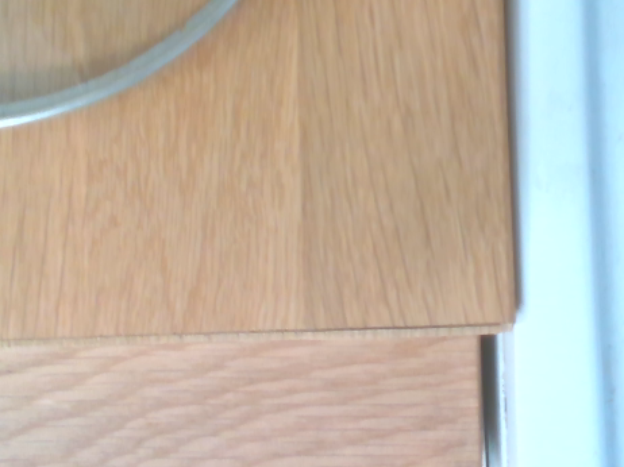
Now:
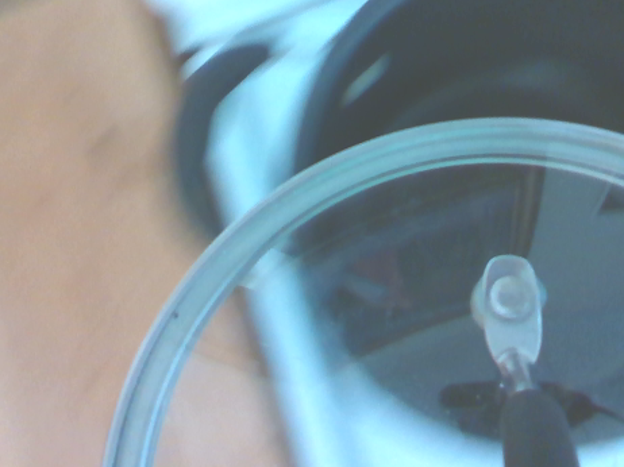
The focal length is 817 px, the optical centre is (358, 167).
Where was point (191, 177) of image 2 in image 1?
out of view
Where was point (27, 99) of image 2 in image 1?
out of view
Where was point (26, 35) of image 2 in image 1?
out of view
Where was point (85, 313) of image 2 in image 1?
out of view
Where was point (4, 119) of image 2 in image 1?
out of view
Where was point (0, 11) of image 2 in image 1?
out of view
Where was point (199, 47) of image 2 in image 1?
out of view
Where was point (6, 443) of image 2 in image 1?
out of view
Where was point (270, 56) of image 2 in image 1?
out of view
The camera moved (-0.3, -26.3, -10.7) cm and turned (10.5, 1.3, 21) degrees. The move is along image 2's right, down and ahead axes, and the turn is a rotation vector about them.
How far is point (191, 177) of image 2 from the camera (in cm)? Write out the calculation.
In image 1: out of view, so can't triangulate
Depth by eye ≈ 36.4 cm
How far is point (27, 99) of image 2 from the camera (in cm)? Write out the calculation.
In image 1: out of view, so can't triangulate
Depth by eye ≈ 37.5 cm
